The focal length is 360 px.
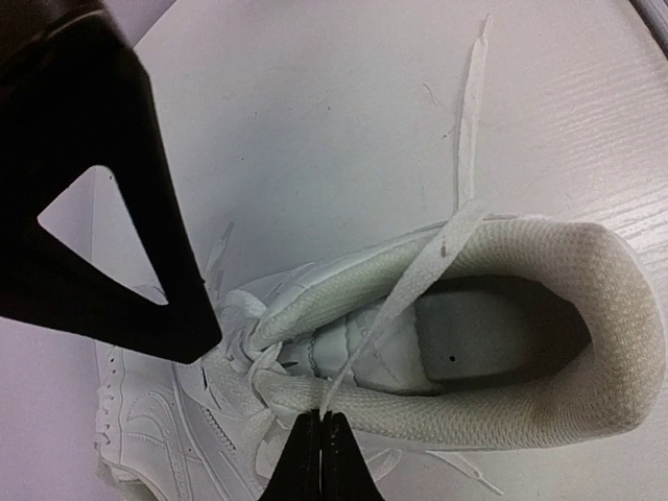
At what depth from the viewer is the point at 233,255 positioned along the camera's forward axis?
0.28 meters

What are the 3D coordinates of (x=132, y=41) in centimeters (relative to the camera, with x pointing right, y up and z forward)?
(-36.0, 37.9, 52.2)

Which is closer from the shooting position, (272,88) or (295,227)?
(295,227)

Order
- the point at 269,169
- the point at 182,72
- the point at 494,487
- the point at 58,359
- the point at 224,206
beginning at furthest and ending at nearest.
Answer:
the point at 58,359 → the point at 182,72 → the point at 224,206 → the point at 269,169 → the point at 494,487

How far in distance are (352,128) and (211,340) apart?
17.8cm

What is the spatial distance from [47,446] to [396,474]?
0.57 metres

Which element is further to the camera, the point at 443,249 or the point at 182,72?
the point at 182,72

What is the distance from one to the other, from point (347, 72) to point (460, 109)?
92 mm

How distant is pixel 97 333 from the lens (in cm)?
7.4

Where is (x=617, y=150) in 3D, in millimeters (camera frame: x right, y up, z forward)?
(148, 47, 134)

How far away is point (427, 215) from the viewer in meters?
0.19

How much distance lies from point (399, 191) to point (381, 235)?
2.8cm

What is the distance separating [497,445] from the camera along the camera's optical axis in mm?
80

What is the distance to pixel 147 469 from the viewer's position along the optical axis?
0.642 feet

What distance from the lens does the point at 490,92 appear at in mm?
176

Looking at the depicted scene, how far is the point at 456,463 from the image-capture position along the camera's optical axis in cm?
16.5

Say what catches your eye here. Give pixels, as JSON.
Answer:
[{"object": "lace", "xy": [412, 287]}]

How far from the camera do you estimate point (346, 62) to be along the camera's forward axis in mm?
237
